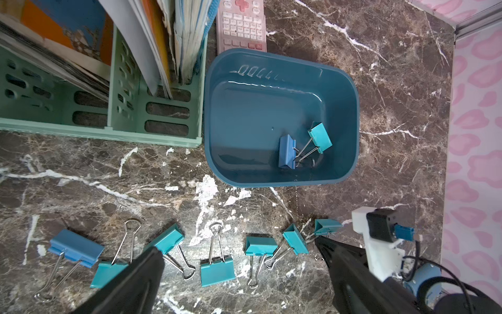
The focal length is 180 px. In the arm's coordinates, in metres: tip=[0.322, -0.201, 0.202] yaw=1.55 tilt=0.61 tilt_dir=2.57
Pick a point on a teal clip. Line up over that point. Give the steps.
Teal clip: pixel (217, 272)
Spot straight below the gripper: (203, 197)
Gap right in the image ≈ 0.020 m
Gap up in the image ≈ -0.107 m
Image right, in the arm's axes = (cos(yaw), sin(yaw)) = (cos(1.55), sin(1.55)) = (0.021, 1.000)
Image up, in the arm's axes = (-sin(yaw), cos(yaw)) = (-1.000, 0.021)
Move = gap right × image right + gap up × image up = 0.020 × (0.021, 1.000) + (-0.107) × (-1.000, 0.021) = (0.107, 0.018) m
New position = tip + move = (0.322, -0.201) + (0.107, 0.018) = (0.429, -0.183) m
Length of the move = √(0.107² + 0.018²) = 0.109 m
Already lined up (within 0.02 m)? 0.109 ≥ 0.02, so no
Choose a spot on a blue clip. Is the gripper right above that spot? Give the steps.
Blue clip: pixel (325, 226)
Spot straight below the gripper: (203, 197)
Gap right in the image ≈ 0.221 m
Gap up in the image ≈ -0.062 m
Image right, in the arm's axes = (cos(yaw), sin(yaw)) = (cos(1.55), sin(1.55)) = (0.021, 1.000)
Image up, in the arm's axes = (-sin(yaw), cos(yaw)) = (-1.000, 0.021)
Move = gap right × image right + gap up × image up = 0.221 × (0.021, 1.000) + (-0.062) × (-1.000, 0.021) = (0.067, 0.220) m
New position = tip + move = (0.322, -0.201) + (0.067, 0.220) = (0.389, 0.019) m
Length of the move = √(0.067² + 0.220²) = 0.230 m
Lined up (within 0.02 m)? 0.230 ≥ 0.02, so no
